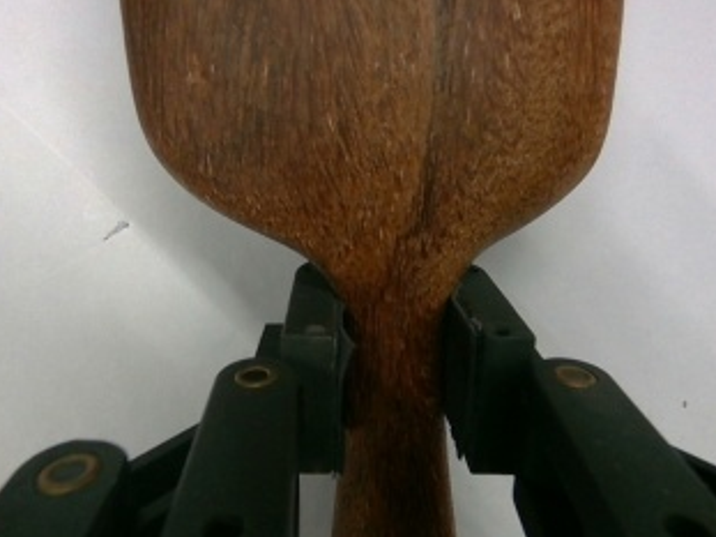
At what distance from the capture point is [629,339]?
0.124m

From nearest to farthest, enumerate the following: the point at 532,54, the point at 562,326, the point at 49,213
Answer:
the point at 532,54 < the point at 49,213 < the point at 562,326

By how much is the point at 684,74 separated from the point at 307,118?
0.109 meters

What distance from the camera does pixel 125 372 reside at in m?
0.104

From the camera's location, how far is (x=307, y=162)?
0.223 ft

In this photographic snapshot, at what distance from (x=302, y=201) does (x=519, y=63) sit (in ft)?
0.113

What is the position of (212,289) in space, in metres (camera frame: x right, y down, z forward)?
(-0.031, 0.004, 0.106)

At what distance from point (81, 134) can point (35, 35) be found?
0.022m

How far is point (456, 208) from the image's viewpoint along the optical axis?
7.1 centimetres

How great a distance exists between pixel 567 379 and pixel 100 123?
0.099m

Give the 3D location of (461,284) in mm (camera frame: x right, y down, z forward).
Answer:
(17, 3, 82)

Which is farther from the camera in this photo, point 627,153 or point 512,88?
point 627,153

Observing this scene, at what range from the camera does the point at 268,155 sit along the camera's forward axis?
2.68 inches

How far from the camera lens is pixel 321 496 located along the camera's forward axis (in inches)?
3.72

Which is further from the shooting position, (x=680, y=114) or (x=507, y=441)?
(x=680, y=114)

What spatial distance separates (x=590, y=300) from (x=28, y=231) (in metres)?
0.126

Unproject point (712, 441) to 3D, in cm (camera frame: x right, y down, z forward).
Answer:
(9.0, 4.4, 12.9)

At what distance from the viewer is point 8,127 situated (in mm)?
99

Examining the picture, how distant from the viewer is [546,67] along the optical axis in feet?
0.225

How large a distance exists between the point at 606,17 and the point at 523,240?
0.056 metres

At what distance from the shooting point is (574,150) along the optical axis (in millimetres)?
73

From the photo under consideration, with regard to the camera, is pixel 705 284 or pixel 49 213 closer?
pixel 49 213

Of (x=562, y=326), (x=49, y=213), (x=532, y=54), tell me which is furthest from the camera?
(x=562, y=326)
